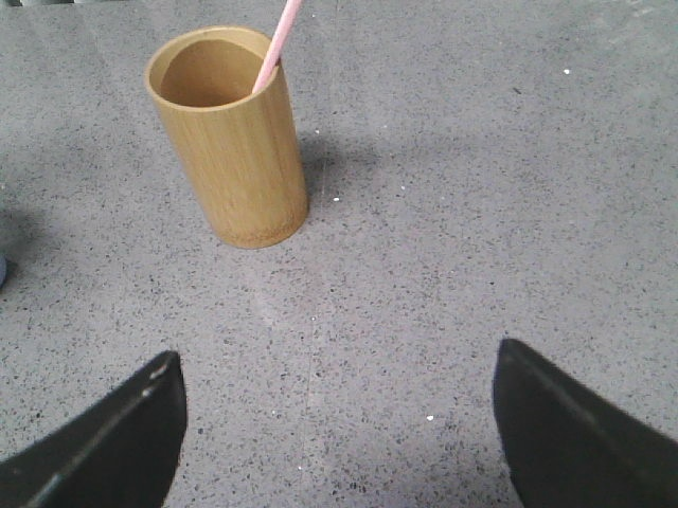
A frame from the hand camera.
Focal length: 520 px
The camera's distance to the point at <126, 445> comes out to 84 millimeters.
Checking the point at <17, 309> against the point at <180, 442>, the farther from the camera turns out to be the point at <17, 309>.
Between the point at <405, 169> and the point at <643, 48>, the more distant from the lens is the point at <643, 48>.
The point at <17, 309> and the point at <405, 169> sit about 303 millimeters from each other.
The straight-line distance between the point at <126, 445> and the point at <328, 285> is 278 millimeters.
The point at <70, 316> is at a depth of 361 millimeters.
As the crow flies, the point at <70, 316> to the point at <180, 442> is 295 millimeters.
